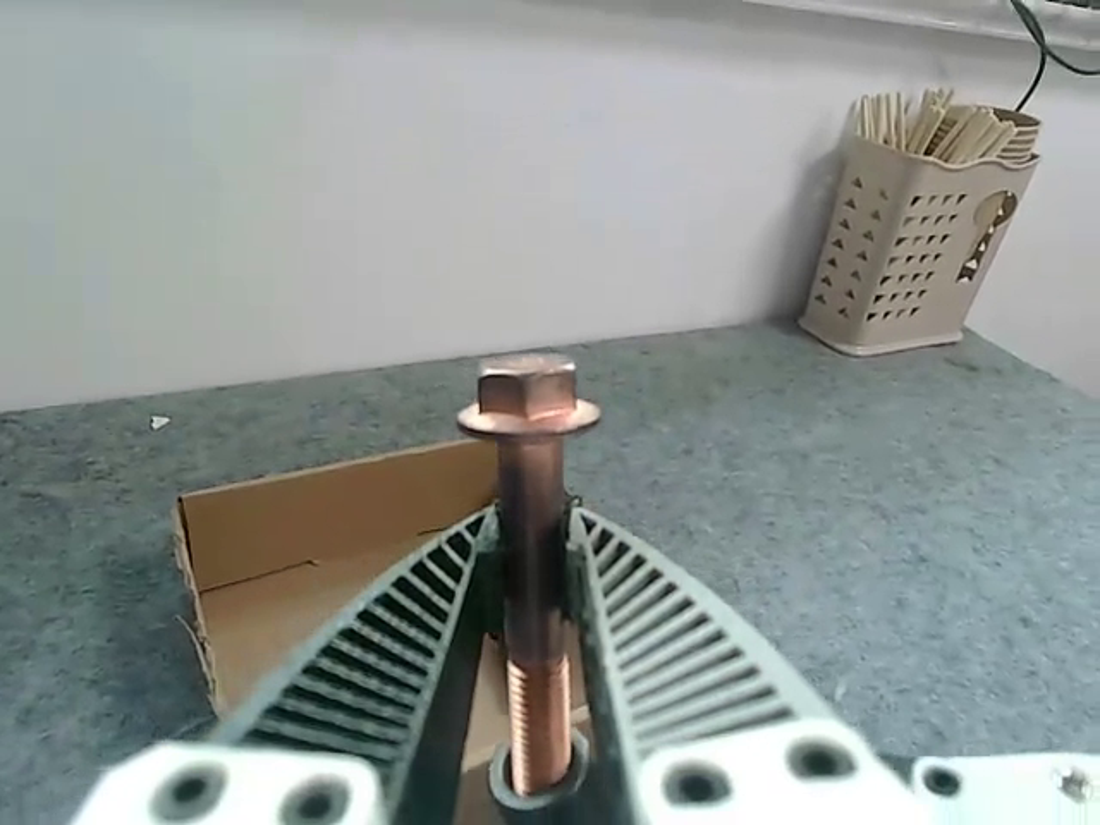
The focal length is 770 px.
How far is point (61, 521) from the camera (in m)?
0.355
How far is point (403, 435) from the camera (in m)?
0.449
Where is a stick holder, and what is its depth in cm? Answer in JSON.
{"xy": [911, 226], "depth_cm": 57.7}
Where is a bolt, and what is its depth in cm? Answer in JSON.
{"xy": [530, 415], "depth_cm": 11.3}
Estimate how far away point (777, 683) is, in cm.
8.4
